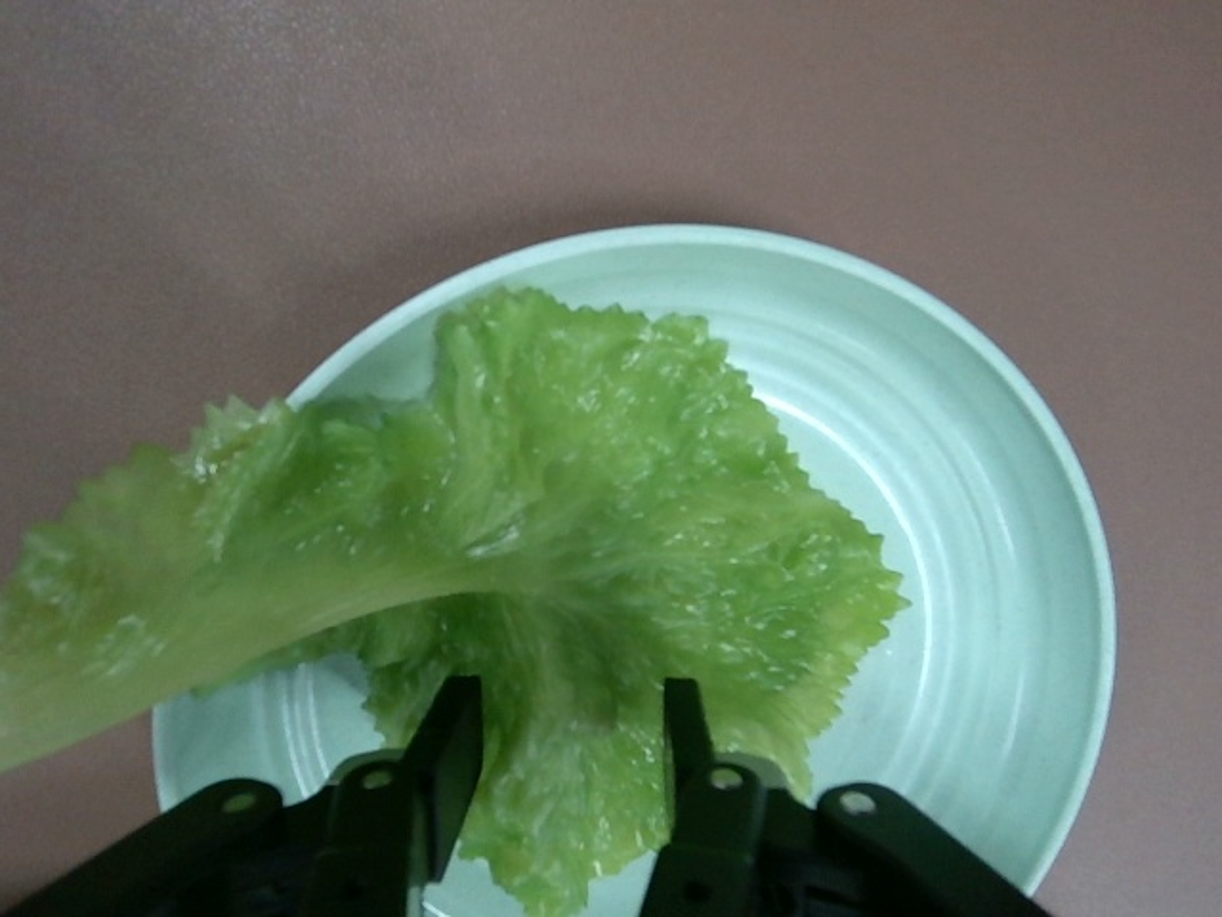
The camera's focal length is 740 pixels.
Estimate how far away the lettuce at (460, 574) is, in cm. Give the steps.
Actual span ≈ 13.9 cm
Endpoints: (102, 475), (848, 681)
Apparent span = √((848 − 102)² + (681 − 475)²) = 774 px
Depth = focal length × actual span ÷ apparent span = 740 × 13.9 ÷ 774 = 13.3 cm
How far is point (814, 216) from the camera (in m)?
0.163
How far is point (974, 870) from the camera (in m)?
0.096
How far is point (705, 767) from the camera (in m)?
0.122
